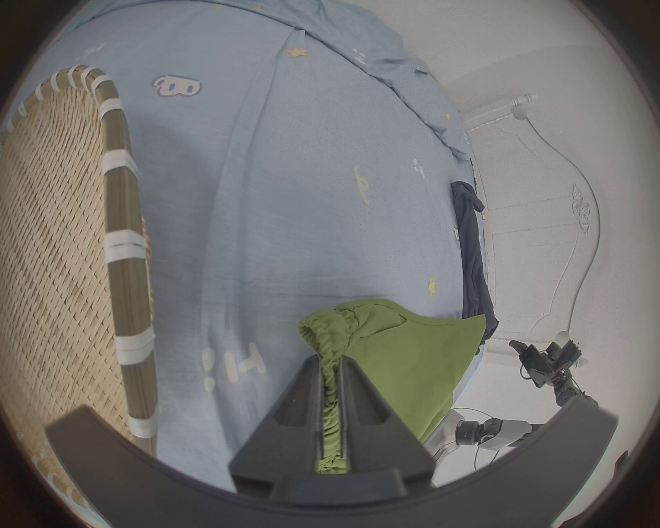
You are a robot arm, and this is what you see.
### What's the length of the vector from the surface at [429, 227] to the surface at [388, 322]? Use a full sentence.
The estimated distance from the surface at [388, 322] to the surface at [429, 227] is 22.5 centimeters.

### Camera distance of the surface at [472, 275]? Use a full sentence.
In this image, the depth of the surface at [472, 275] is roughly 41.7 centimeters.

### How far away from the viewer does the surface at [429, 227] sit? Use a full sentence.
The surface at [429, 227] lies at roughly 31.4 centimeters from the camera.

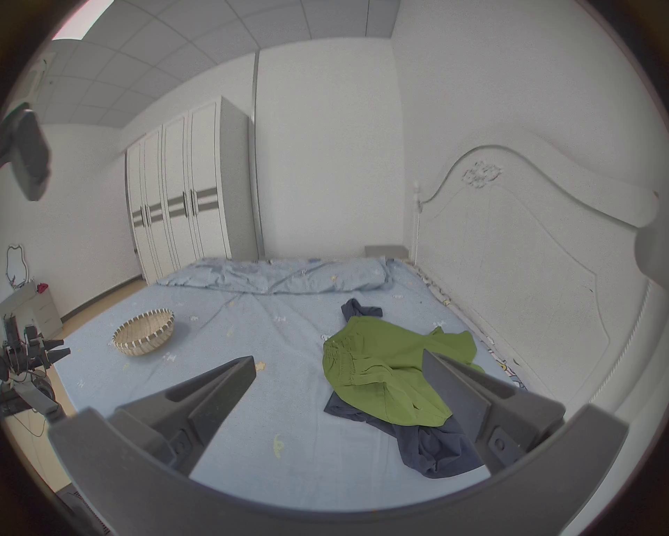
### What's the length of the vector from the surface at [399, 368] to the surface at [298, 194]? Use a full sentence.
The estimated distance from the surface at [298, 194] to the surface at [399, 368] is 177.2 centimeters.

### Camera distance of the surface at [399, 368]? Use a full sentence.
In this image, the depth of the surface at [399, 368] is roughly 38.5 centimeters.

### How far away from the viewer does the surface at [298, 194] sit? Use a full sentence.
The surface at [298, 194] lies at roughly 175.8 centimeters from the camera.

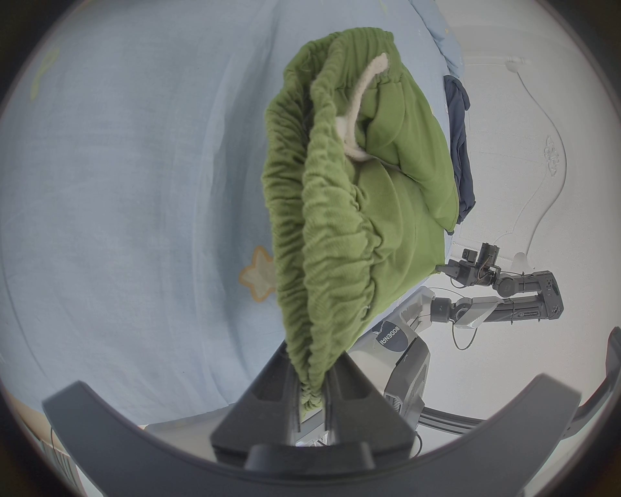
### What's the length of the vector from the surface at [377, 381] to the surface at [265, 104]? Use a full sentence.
The estimated distance from the surface at [265, 104] to the surface at [377, 381] is 33.3 centimeters.

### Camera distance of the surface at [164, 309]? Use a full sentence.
In this image, the depth of the surface at [164, 309] is roughly 7.0 centimeters.

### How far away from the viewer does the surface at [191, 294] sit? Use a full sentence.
The surface at [191, 294] lies at roughly 7.9 centimeters from the camera.

